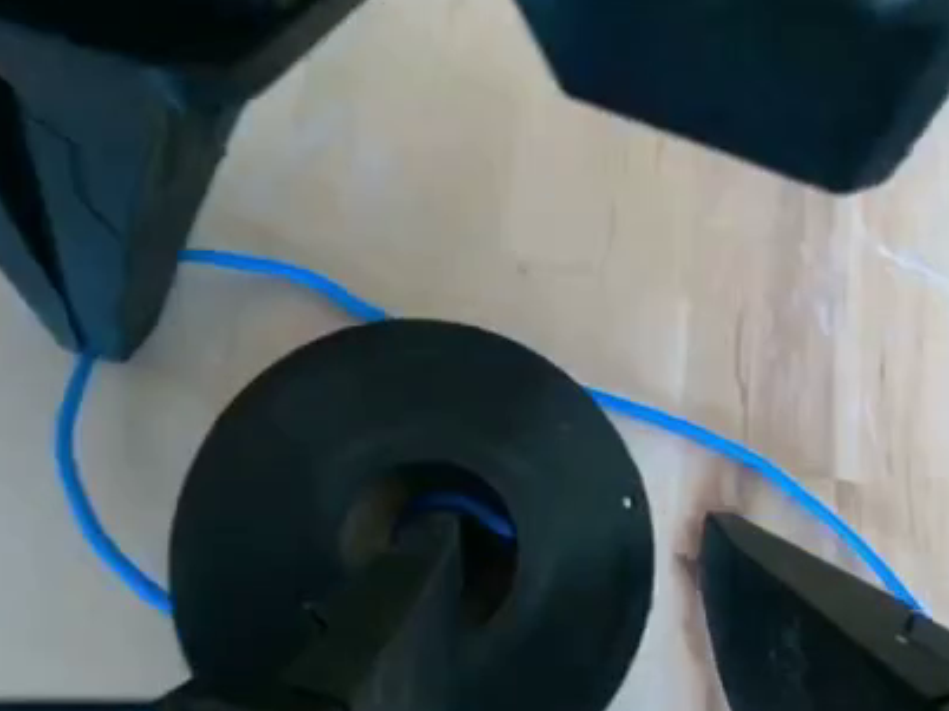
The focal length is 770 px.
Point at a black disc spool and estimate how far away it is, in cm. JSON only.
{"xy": [409, 409], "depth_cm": 10.9}
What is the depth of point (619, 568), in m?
0.110
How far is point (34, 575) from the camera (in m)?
0.116
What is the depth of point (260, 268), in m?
0.135
